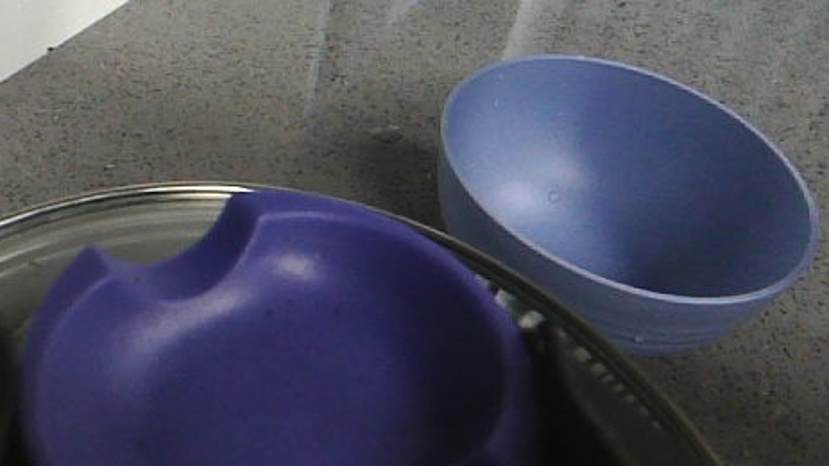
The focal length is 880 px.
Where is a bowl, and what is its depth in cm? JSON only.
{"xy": [629, 198], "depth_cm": 41.6}
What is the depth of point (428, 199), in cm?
41.9
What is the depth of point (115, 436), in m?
0.098
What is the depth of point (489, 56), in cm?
52.3
